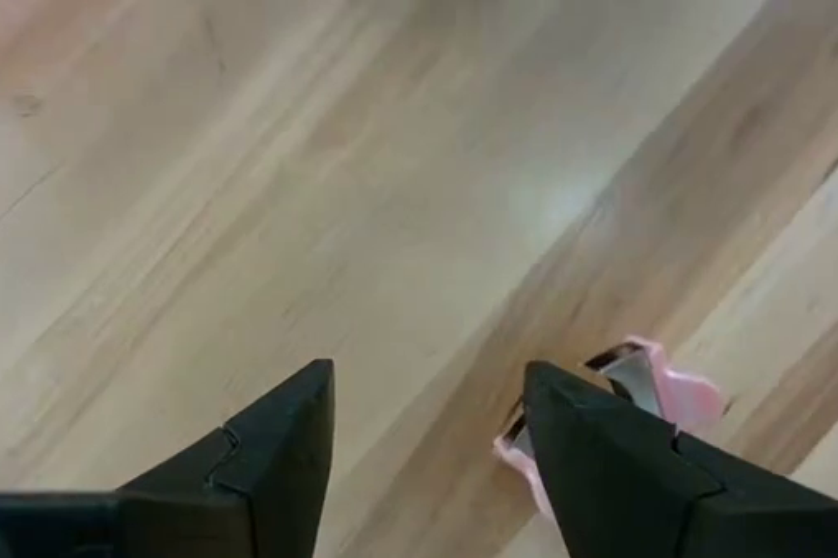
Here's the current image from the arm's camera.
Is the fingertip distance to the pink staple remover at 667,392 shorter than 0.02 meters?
No
